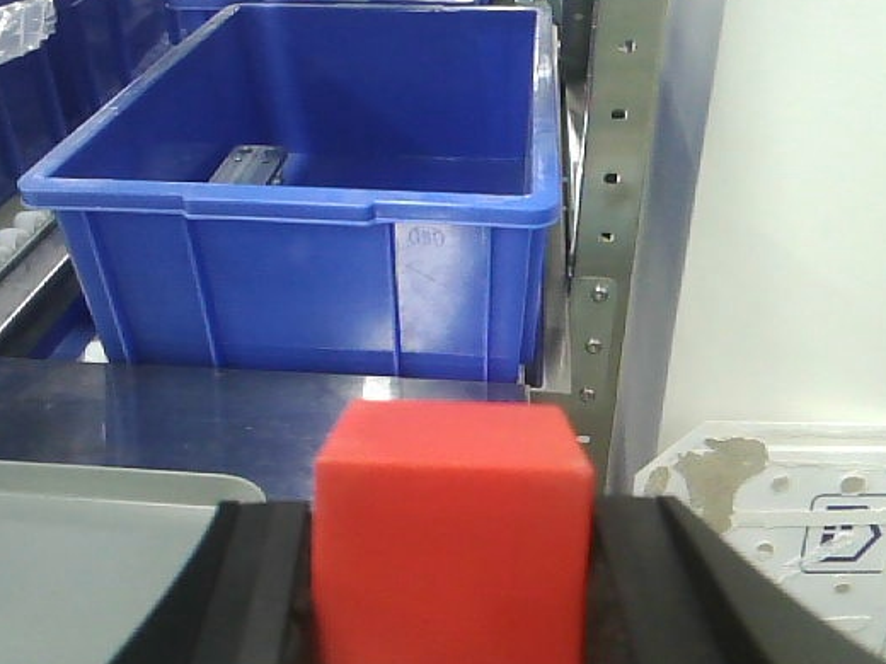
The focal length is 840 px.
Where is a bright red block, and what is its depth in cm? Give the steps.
Pixel: (450, 562)
Opposite edges: (310, 553), (589, 566)
Size in the image = √((589 - 310)² + (566 - 553)²) = 279 px
Actual size ≈ 3.4 cm
Distance from the camera = focal length · actual size / size in the image = 840 · 3.4 / 279 = 10.2 cm
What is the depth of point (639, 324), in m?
0.90
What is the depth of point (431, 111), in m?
0.92
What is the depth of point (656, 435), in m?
0.83
